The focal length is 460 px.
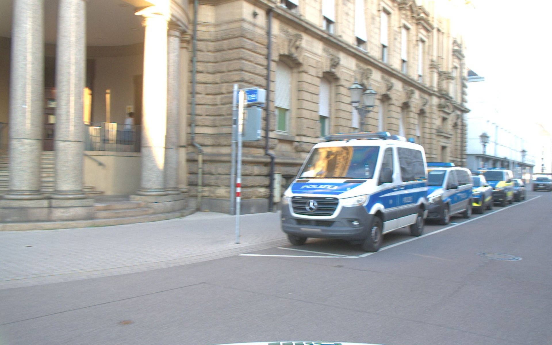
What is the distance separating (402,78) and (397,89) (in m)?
5.84

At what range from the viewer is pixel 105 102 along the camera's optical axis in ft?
66.0

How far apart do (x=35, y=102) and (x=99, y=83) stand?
9405 millimetres

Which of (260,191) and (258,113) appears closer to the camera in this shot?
(258,113)

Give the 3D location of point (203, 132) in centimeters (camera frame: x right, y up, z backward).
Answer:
(-277, 126, -1670)

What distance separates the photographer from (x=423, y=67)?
34.2 m

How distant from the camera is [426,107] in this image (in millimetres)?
34032

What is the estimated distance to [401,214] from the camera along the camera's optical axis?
1056 centimetres

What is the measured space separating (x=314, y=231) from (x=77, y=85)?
23.2ft

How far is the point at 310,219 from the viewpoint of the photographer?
30.1 feet

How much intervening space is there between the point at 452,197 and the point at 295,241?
7.79 meters

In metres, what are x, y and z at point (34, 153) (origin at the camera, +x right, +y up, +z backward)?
(-5.89, 0.38, -11.14)

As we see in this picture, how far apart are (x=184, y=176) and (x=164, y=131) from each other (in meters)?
2.63

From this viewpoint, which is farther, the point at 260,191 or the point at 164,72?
the point at 260,191

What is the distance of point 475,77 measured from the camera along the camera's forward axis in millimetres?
51009

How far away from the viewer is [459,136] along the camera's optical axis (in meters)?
43.1

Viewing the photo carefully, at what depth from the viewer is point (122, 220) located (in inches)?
476

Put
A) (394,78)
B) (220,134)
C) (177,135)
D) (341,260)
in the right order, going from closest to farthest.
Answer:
(341,260) → (177,135) → (220,134) → (394,78)

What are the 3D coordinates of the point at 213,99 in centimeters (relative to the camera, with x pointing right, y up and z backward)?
(-240, 240, -1664)

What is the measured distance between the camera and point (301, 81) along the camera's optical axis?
19.8 metres

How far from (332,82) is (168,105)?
10331mm

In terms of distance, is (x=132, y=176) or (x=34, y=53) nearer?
(x=34, y=53)

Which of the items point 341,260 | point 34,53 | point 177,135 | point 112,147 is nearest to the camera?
point 341,260
